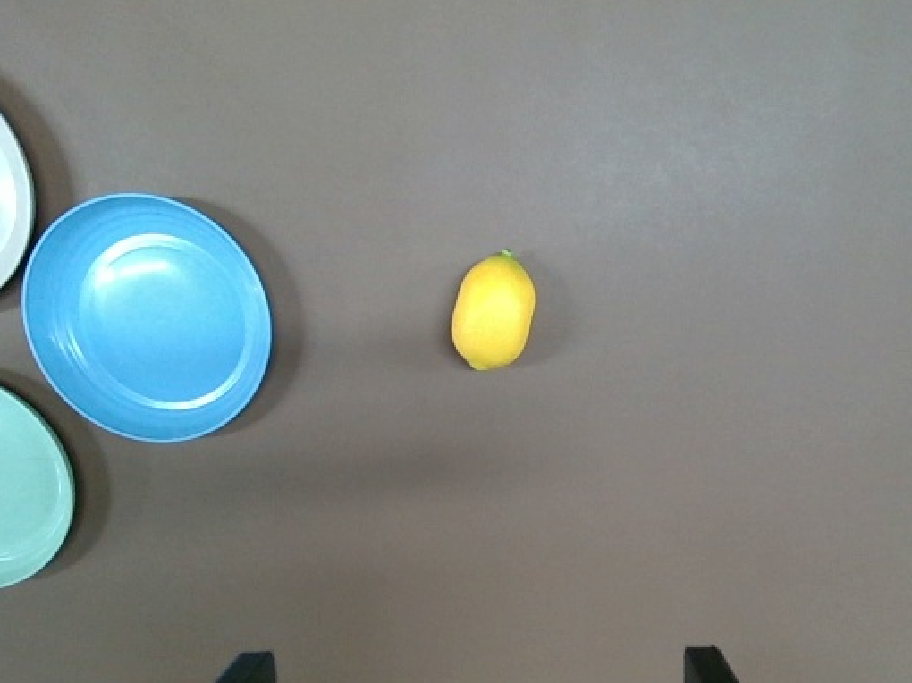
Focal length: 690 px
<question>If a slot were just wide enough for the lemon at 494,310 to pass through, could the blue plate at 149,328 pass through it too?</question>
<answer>no</answer>
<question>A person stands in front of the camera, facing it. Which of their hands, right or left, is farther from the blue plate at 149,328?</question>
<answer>left</answer>
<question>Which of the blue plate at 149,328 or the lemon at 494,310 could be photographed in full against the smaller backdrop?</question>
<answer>the lemon</answer>
